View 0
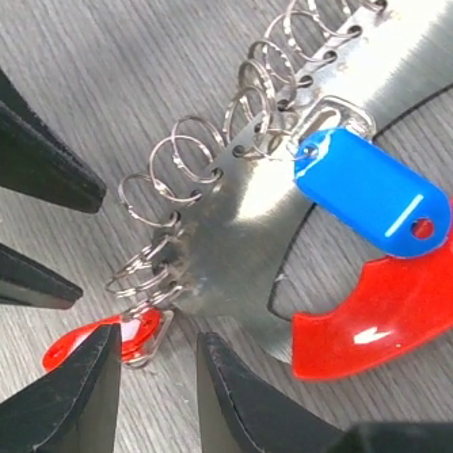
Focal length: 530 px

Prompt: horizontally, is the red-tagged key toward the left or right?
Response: left

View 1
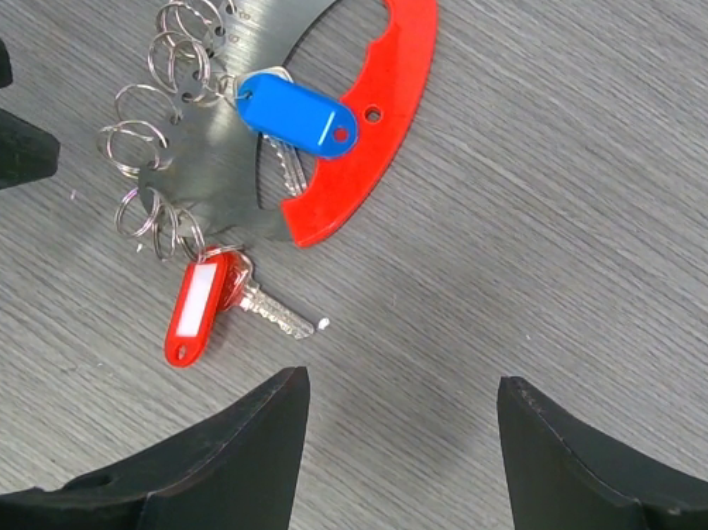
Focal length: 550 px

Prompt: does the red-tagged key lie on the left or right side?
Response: left

